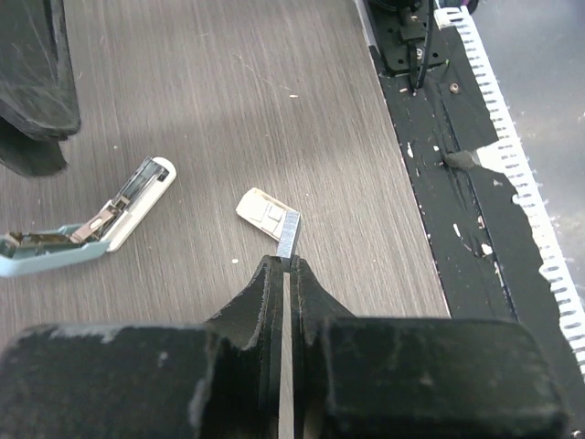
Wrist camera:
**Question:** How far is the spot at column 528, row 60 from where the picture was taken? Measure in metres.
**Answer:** Looks like 0.402 m.

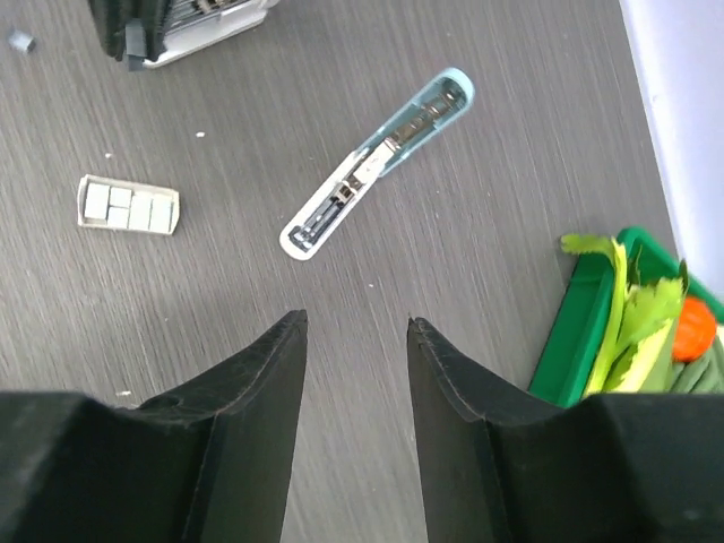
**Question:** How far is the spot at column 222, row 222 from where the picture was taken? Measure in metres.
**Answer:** Looks like 0.321 m.

